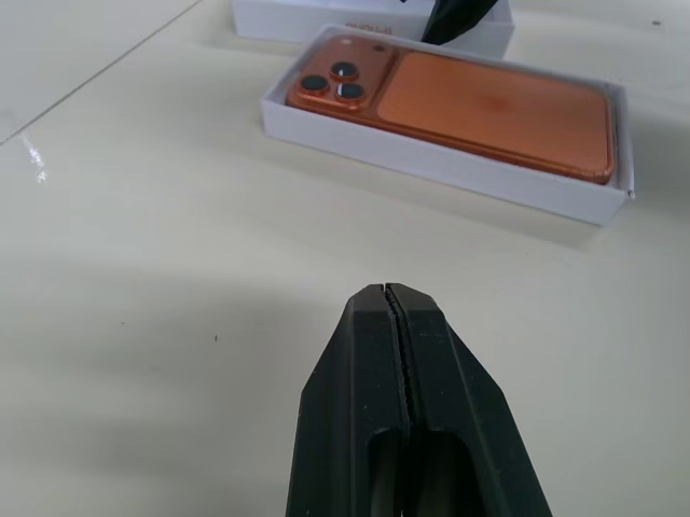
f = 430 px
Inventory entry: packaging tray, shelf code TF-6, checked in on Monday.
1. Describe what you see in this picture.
An orange phone with three camera lenses lies back up in an open white box on a pale, glossy surface, with another white box behind it and dark gripper jaws in the foreground.
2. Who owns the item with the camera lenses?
Can't tell from the photo.
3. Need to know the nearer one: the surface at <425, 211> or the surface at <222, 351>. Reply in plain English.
The surface at <222, 351> sits closer.
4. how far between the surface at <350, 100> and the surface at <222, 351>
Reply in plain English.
Estimated: 13.2 centimeters.
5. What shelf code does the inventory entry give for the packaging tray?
The shelf code is TF-6.
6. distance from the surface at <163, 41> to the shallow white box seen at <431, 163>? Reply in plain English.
I'd say 20.7 centimeters.
